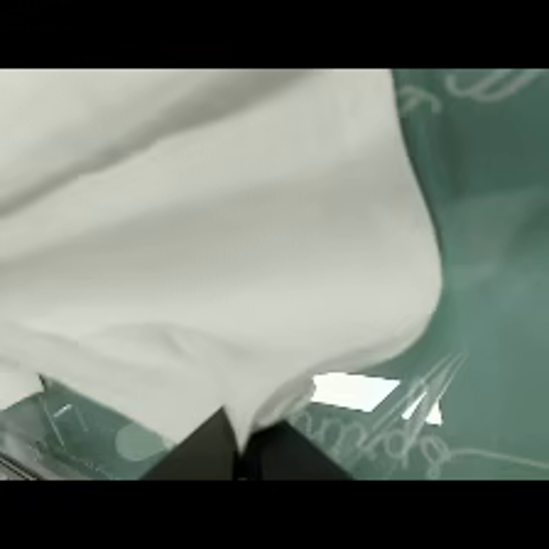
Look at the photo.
### How far away from the viewer does point [452, 221] sit? I need it in cm. Roughly is fine. Digits only.
18

### Find which of point [187, 104] and point [464, 192] lies farther from the camera.
point [187, 104]

### In terms of distance from the camera, by what margin does point [466, 371] exceed point [430, 131]? I need it in cm. Roughly is fine. Digits only.
3

### Point [327, 248] from point [408, 238], distance? I need it in cm. Roughly is fine. Digits only.
3

### Where along the depth axis is point [327, 248], counting from the camera? I need it in cm. Roughly is fine. Digits only.
22

### What's the distance from my viewpoint to point [408, 238]? I need it in cm. Roughly is fine. Digits only.
19

